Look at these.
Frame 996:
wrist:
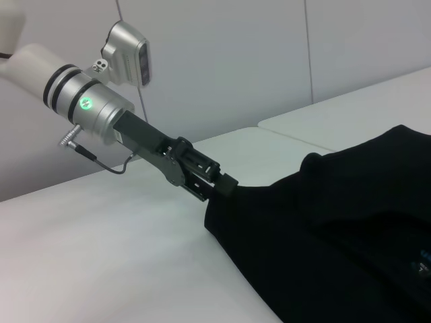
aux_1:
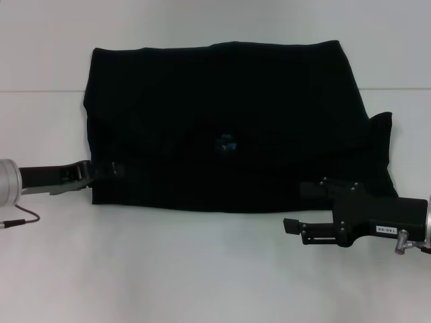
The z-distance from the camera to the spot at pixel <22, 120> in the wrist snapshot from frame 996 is 29.5 inches.
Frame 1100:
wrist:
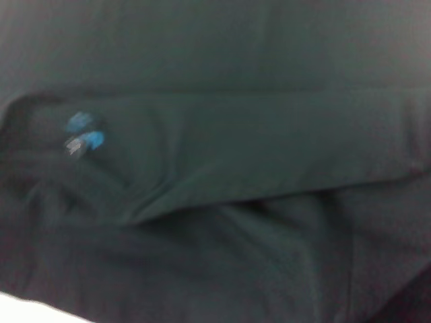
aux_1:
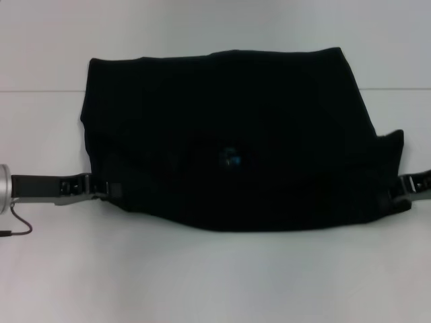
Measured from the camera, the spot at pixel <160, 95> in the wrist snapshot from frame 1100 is 12.5 inches away.
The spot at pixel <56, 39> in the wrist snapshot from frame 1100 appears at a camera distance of 15.9 inches.
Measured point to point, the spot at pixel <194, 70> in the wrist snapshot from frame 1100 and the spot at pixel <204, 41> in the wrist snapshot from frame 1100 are 1.0 inches apart.
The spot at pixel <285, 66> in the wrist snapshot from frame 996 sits 36.3 inches from the camera.
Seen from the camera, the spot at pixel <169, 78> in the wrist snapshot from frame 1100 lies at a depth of 12.7 inches.
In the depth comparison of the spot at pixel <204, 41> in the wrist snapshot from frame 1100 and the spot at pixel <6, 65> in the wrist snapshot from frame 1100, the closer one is the spot at pixel <204, 41> in the wrist snapshot from frame 1100.
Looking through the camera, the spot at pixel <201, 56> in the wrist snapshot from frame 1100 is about 12.4 inches away.
